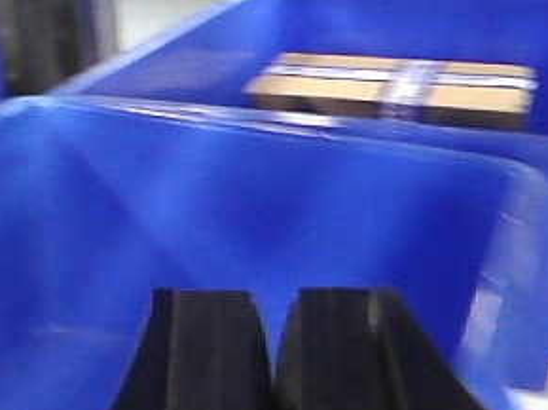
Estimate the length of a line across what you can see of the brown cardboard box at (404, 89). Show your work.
Physical span ≈ 26.1 cm
Endpoints: (253, 80), (531, 98)
Span in the image = √((531 - 253)² + (98 - 80)²) = 279 px
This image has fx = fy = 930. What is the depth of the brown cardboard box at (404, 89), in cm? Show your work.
Depth = focal length × physical span / span in the image = 930 × 26.1 / 279 = 87.0 cm
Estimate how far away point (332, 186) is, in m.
0.534
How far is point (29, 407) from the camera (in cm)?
53.8
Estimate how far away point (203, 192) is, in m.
0.562
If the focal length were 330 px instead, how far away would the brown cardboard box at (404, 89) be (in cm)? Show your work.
Depth = focal length × physical span / span in the image = 330 × 26.1 / 279 = 30.9 cm
